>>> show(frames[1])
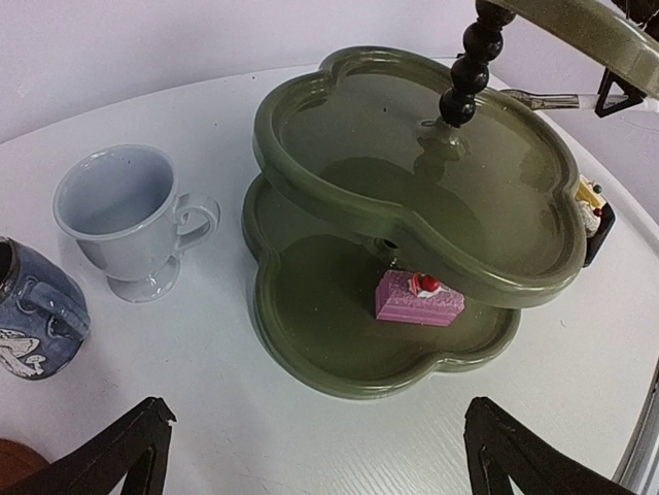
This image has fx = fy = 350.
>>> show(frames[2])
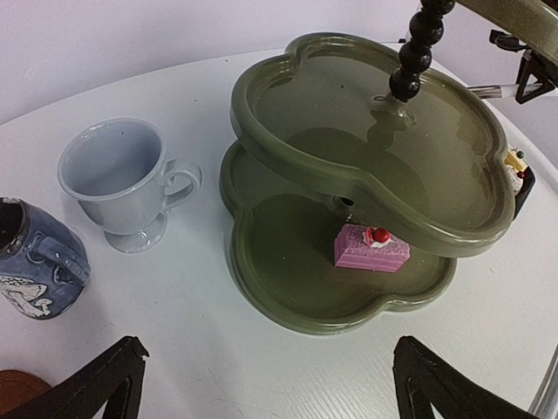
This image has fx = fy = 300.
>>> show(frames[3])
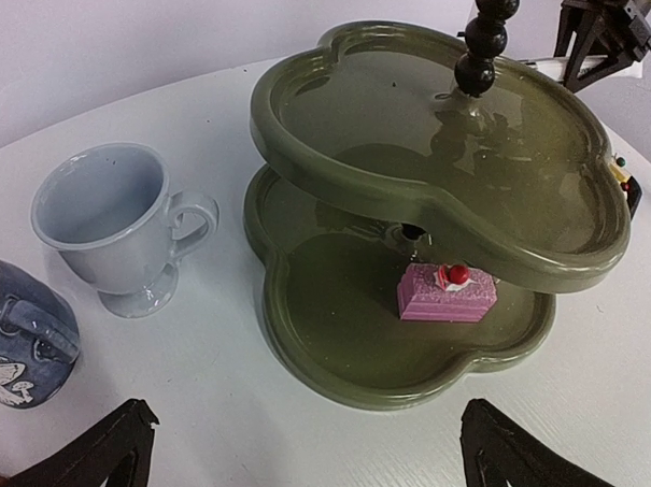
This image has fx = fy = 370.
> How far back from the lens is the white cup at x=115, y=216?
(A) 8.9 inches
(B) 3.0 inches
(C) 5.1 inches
A
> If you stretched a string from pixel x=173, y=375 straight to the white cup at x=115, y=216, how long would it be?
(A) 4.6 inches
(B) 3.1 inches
A
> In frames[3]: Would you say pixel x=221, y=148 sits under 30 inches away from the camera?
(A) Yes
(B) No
A
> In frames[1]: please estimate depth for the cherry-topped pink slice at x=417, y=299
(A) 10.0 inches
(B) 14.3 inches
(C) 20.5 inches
A
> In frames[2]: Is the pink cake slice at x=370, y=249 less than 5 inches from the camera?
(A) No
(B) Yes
A
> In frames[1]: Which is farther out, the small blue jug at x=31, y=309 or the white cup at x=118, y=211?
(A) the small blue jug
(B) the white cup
B
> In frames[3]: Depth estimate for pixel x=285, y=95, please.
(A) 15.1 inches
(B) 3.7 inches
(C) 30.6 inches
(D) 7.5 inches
D
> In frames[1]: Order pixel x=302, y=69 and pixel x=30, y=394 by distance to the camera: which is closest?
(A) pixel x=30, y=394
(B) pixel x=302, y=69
A
